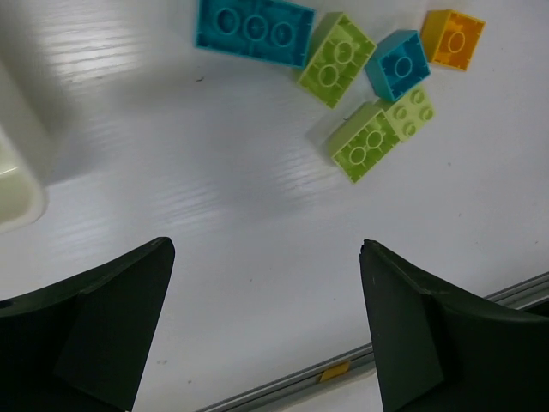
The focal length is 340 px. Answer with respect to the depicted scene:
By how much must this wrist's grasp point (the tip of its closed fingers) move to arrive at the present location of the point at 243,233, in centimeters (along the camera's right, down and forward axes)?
(-1.8, 0.2, 11.1)

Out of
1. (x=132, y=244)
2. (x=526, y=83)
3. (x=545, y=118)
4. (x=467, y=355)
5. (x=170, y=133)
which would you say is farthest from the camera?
(x=545, y=118)

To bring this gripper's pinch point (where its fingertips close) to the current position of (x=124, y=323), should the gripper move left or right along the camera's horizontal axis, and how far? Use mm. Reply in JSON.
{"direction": "left", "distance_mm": 42}

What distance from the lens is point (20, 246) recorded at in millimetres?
214

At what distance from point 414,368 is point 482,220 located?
31.1 cm

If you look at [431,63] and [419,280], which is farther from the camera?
[431,63]

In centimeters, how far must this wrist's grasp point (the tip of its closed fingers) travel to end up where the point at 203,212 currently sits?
10.4

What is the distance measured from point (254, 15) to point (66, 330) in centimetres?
16.8

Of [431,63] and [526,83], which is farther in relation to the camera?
[526,83]

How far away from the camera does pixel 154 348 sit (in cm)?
28.4

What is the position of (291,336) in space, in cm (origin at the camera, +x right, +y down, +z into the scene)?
(1.6, 12.4, 33.0)

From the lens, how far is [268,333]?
0.318m

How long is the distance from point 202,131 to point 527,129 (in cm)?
29.2

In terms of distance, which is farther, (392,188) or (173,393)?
(173,393)

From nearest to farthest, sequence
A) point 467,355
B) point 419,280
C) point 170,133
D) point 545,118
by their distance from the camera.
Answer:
point 467,355, point 419,280, point 170,133, point 545,118

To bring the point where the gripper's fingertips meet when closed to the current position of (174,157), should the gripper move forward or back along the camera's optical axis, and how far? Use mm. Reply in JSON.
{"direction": "forward", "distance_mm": 69}

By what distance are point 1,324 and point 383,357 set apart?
105 millimetres

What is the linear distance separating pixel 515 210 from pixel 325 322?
0.757ft

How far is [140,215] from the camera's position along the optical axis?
228 mm

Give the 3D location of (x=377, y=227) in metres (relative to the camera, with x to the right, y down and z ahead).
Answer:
(0.091, 0.016, 0.300)

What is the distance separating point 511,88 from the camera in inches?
10.93

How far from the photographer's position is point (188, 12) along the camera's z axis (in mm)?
185

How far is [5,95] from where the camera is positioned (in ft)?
0.505

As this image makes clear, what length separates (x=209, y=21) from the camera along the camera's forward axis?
0.570 feet

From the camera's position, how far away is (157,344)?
28.3 centimetres

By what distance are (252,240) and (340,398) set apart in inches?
10.22

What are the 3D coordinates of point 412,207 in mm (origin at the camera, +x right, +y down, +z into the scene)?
(124, -2, 303)
